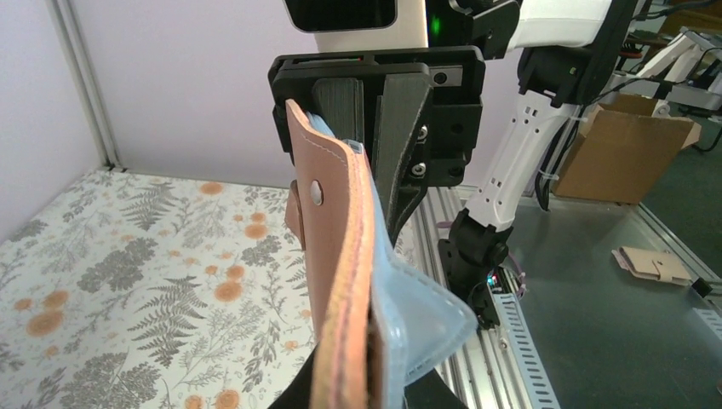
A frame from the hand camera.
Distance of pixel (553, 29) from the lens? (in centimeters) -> Maybe 35.4 cm.
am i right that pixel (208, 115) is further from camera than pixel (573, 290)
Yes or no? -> Yes.
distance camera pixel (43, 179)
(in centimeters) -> 67.8 cm or so.
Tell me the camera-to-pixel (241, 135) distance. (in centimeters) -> It's roughly 82.4 cm from the lens.
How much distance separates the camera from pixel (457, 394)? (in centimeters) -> It's 49.1 cm away.
